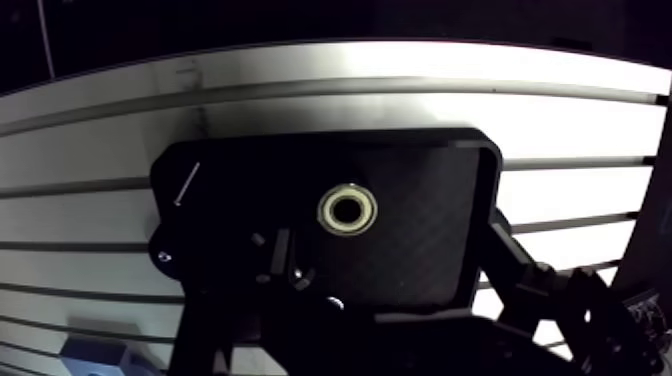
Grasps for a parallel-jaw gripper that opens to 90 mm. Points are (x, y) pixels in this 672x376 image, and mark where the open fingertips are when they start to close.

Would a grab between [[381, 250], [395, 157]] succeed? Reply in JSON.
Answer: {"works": false, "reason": "slips"}

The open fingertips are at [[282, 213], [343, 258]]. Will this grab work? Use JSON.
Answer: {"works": false, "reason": "misses"}

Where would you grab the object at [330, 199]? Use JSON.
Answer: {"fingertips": [[299, 211], [392, 197]]}

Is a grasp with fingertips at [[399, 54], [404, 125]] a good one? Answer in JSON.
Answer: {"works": false, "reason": "misses"}

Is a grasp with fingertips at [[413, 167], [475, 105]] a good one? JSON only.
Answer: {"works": true}

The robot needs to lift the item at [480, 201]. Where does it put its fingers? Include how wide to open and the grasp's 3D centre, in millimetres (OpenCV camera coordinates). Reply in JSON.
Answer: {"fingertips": [[411, 165], [442, 107]], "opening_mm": 37, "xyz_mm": [58, -30, 204]}

